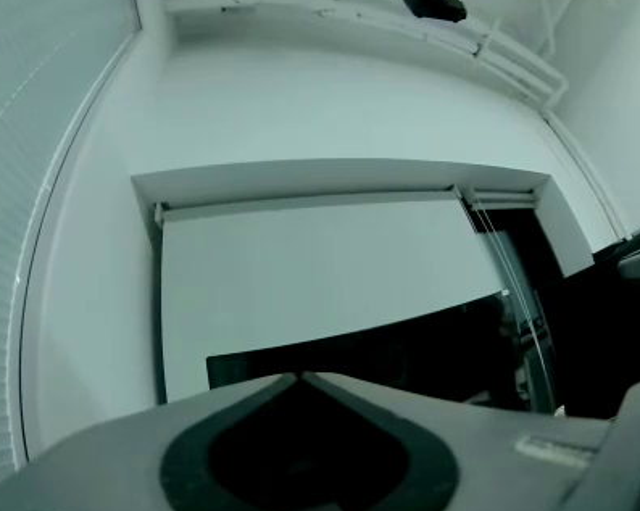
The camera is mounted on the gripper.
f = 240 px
<question>What's farther from the viewpoint: the point at (137, 260) or the point at (244, 95)?</question>
<answer>the point at (244, 95)</answer>
<question>Say which is nearer to the lens: the point at (74, 307) or the point at (110, 268).</question>
<answer>the point at (74, 307)</answer>
<question>How far is the point at (405, 299) from where the picture was taken? Round it.</question>
<answer>approx. 0.79 metres</answer>
<question>What's the spatial distance between the point at (244, 95) and the point at (363, 128)? Round it.</question>
<answer>approx. 0.50 metres</answer>
<question>Depth of the point at (363, 128) from the viewer? Round it.</question>
<answer>approx. 0.90 metres</answer>
<question>How far does the point at (147, 97) lie from the point of view of this shot? Round it.</question>
<answer>approx. 0.69 metres</answer>
